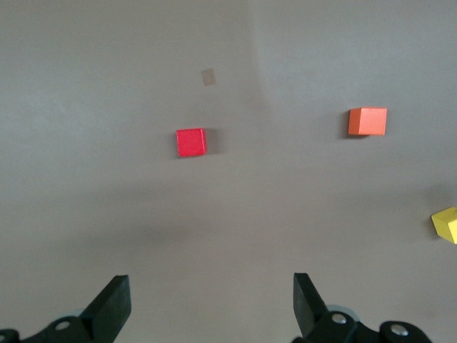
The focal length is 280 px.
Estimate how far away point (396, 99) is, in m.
0.54
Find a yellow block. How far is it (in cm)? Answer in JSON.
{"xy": [445, 219], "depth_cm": 55.2}
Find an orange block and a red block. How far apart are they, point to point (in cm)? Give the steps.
Orange block: at (367, 121), depth ≈ 50.1 cm
Red block: at (191, 139), depth ≈ 51.0 cm
Difference in the image plane ≈ 32.4 cm
Depth difference = 51.0 - 50.1 = 0.9 cm
Straight-line distance = sqrt(difference in the image plane^2 + depth difference^2) = sqrt(32.4^2 + 0.9^2) = 32.4 cm
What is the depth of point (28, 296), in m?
0.61
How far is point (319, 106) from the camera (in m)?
0.54
